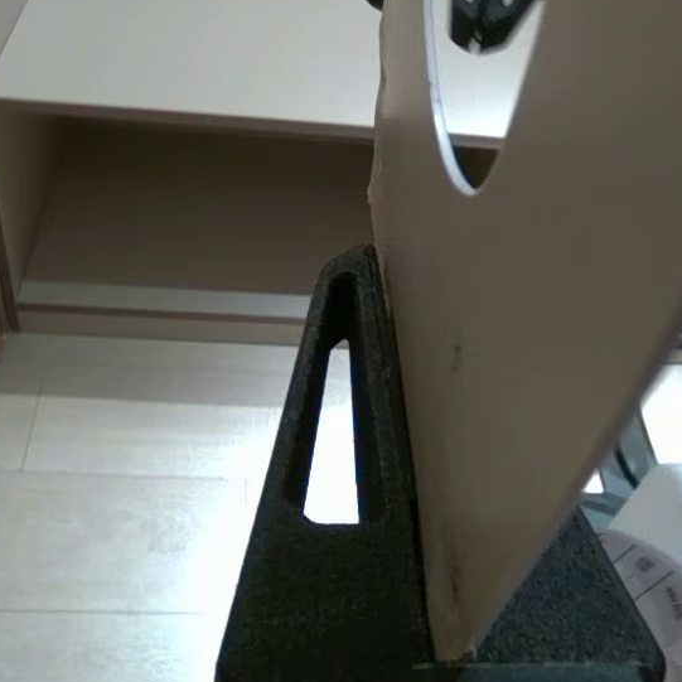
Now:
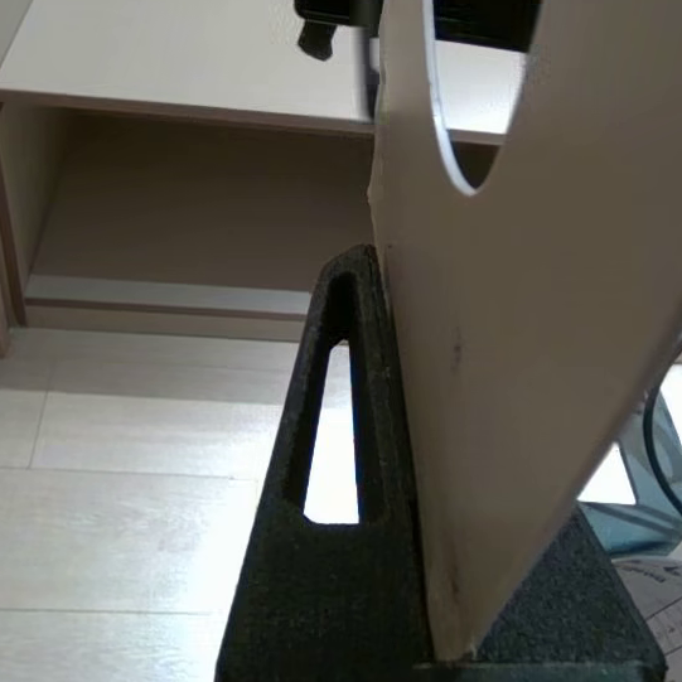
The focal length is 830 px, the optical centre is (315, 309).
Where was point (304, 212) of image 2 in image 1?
[295, 217]
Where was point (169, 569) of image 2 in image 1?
[160, 570]
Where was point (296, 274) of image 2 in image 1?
[291, 277]
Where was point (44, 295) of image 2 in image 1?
[37, 301]
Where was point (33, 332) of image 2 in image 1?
[26, 337]
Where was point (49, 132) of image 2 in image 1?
[41, 140]
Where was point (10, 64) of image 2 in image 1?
[0, 74]
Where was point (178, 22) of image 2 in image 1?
[166, 30]
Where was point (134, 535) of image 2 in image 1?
[125, 536]
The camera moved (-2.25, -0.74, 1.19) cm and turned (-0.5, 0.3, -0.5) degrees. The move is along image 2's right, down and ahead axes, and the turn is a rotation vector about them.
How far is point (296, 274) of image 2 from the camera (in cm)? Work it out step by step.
Same point in image 1: (291, 277)
Lens distortion: small
Without the rotation = (291, 277) rotated by (0.5, -0.3, 0.5) degrees = (287, 270)
Shift in x = 287 - 296 = -9 px, too small to triangulate
Estimated depth ~ 134.4 cm
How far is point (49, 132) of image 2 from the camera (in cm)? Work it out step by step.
Same point in image 1: (41, 140)
Lens distortion: small
Without the rotation = (41, 140) rotated by (0.5, -0.3, 0.5) degrees = (37, 130)
Shift in x = 37 - 49 = -12 px
Pixels from centre = 37 - 315 = -278 px
Depth = (focal length * move right - pixels from centre * move ahead) / shift = (830 * (-2.25) - (-278) * 1.19) / (-12) = (-1867.5 - (-330.82)) / (-12) = -1536.68 / (-12) = 128.1 cm
